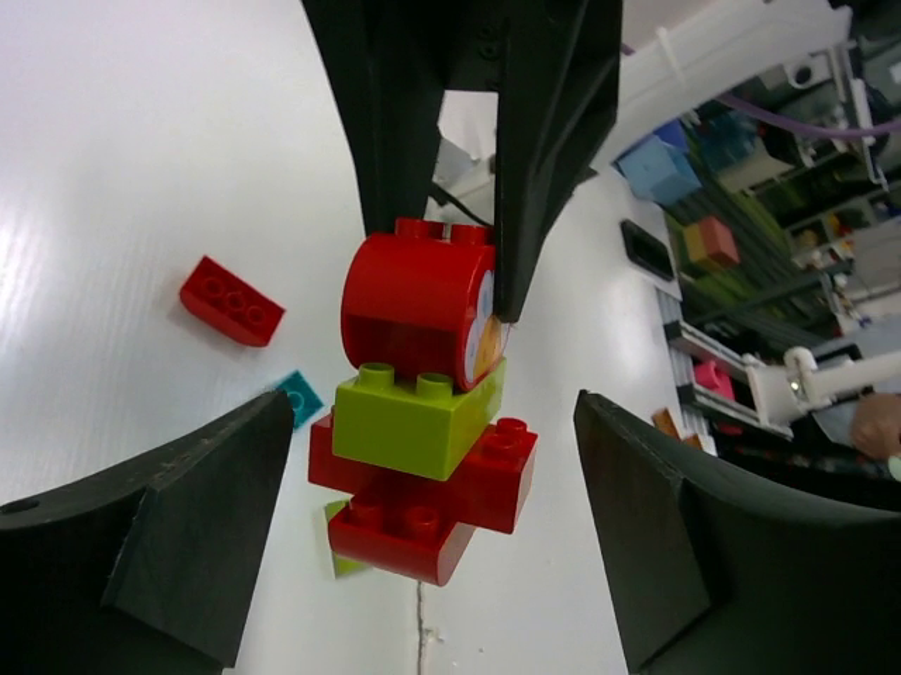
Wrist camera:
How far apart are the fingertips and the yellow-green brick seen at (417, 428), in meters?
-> 0.016 m.
